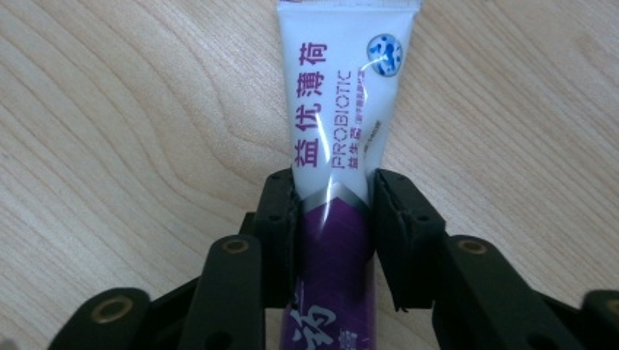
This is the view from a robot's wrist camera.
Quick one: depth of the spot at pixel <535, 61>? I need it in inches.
4
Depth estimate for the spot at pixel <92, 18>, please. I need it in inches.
5
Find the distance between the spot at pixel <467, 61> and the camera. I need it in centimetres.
11
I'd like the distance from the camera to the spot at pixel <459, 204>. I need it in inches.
4
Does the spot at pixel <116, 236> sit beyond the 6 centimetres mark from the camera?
yes
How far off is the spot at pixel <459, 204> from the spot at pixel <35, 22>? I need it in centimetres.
17
